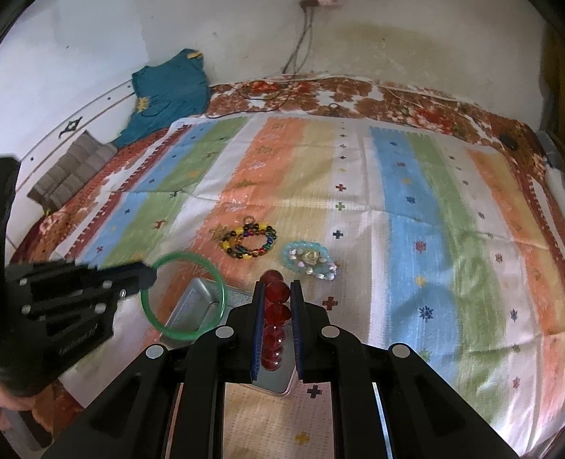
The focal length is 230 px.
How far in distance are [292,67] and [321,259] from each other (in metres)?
0.911

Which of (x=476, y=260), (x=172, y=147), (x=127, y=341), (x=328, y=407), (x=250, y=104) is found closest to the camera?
(x=328, y=407)

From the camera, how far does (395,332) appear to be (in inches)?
9.19

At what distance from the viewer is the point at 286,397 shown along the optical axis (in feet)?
0.647

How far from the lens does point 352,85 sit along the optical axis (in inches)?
29.42

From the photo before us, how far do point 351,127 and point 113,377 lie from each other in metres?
0.777

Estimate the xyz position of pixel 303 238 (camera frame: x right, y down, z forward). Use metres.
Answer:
(0.033, 0.014, 0.351)

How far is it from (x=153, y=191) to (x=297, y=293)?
1.621 feet

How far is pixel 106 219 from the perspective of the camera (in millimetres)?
429

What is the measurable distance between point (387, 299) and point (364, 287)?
36 millimetres

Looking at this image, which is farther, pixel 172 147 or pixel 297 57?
pixel 297 57

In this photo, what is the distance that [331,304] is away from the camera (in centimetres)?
27.4

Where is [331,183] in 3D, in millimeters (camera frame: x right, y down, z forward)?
(94, -89, 427)

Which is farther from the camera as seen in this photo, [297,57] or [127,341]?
[297,57]

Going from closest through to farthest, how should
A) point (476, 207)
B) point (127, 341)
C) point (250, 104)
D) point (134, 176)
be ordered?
point (127, 341) → point (476, 207) → point (134, 176) → point (250, 104)

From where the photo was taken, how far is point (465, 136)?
56.1 cm

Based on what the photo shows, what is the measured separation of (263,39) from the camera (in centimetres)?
73.9

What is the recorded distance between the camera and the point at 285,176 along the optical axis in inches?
17.98

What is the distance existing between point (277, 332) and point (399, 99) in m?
0.906

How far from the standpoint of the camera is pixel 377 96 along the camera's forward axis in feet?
2.307

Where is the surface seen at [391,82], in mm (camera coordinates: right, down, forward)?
(458, -622, 732)

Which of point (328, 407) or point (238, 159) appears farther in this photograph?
point (238, 159)

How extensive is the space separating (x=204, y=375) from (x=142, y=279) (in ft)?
0.398
